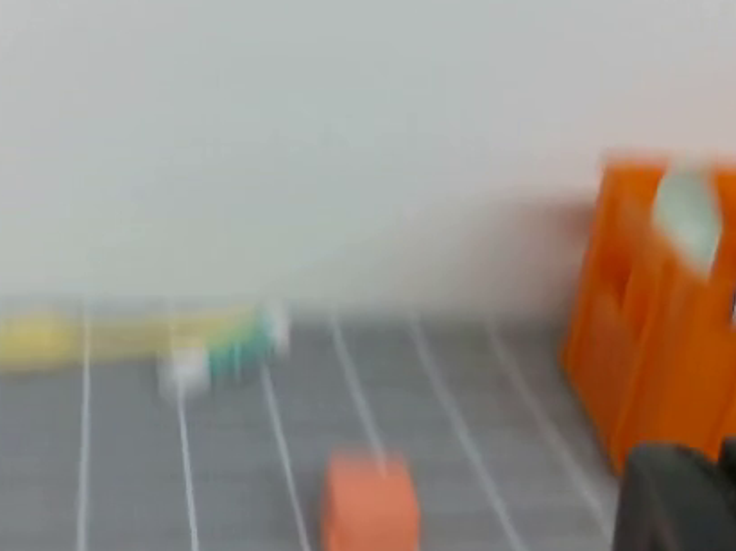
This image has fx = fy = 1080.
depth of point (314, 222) Around 64.4 cm.
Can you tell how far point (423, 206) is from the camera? Around 65.1 cm.
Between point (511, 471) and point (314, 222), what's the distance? Around 18.7 cm.
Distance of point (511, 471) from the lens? Around 56.1 cm.
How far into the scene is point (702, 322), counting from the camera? Around 49.8 cm.
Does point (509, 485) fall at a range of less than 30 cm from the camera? No.
